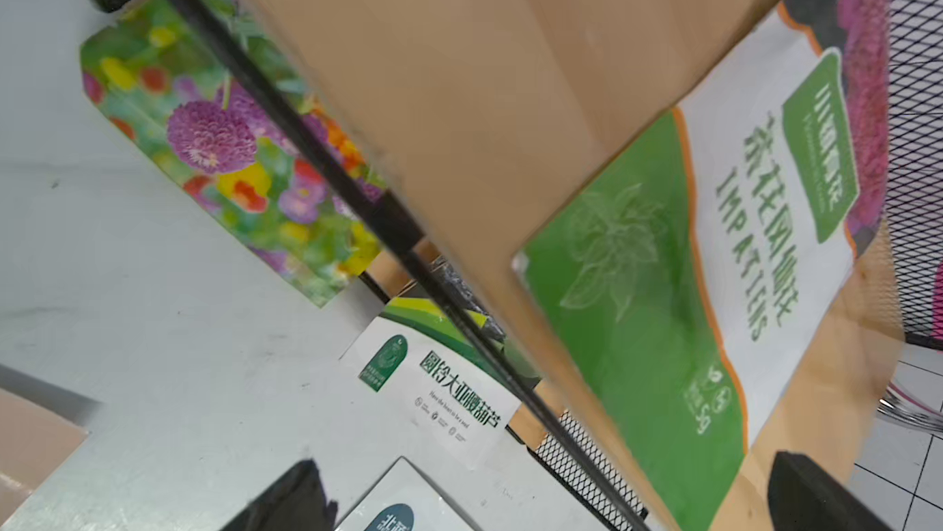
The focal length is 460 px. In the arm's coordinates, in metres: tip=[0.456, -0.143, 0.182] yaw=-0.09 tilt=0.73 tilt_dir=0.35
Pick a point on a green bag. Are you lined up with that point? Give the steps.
Green bag: pixel (698, 299)
Where the gripper would land if it went straight down: (328, 287)
Offset right in the image ≈ 0.044 m
Offset up in the image ≈ 0.028 m (measured in the arm's xy plane; from this camera angle, the point appears below the landing spot)
Image right, in the arm's axes = (cos(yaw), sin(yaw)) = (cos(-0.09), sin(-0.09)) = (0.996, -0.090)
Image up, in the arm's axes = (-sin(yaw), cos(yaw)) = (0.090, 0.996)
Move = offset right × image right + offset up × image up = 0.044 × (0.996, -0.090) + 0.028 × (0.090, 0.996) = (0.046, 0.024) m
Target = tip + move = (0.456, -0.143) + (0.046, 0.024) = (0.502, -0.119) m
Length of the move = √(0.046² + 0.024²) = 0.052 m
Lined up (within 0.02 m)? 0.052 ≥ 0.02, so no
